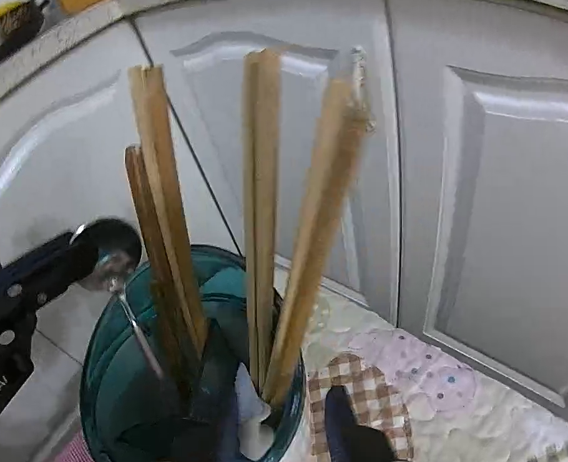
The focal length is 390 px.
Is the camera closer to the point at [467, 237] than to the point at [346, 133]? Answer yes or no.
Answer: No.
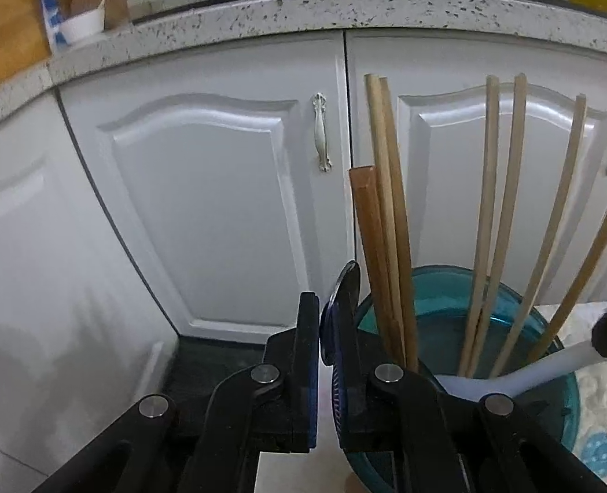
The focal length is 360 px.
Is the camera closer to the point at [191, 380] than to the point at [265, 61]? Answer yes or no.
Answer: No.
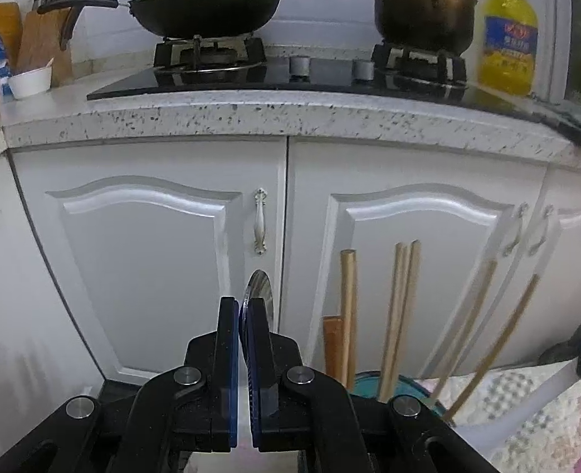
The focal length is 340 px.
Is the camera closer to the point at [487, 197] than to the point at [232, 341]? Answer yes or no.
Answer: No.
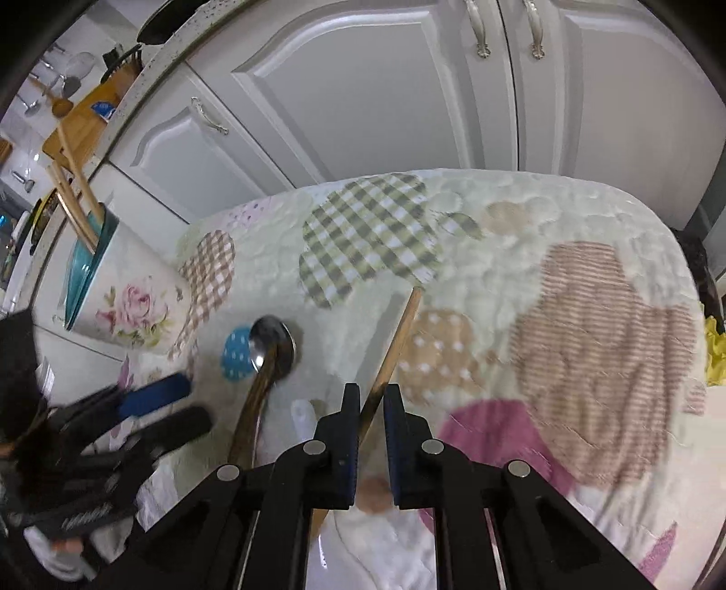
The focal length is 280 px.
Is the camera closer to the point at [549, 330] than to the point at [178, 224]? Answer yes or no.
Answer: Yes.
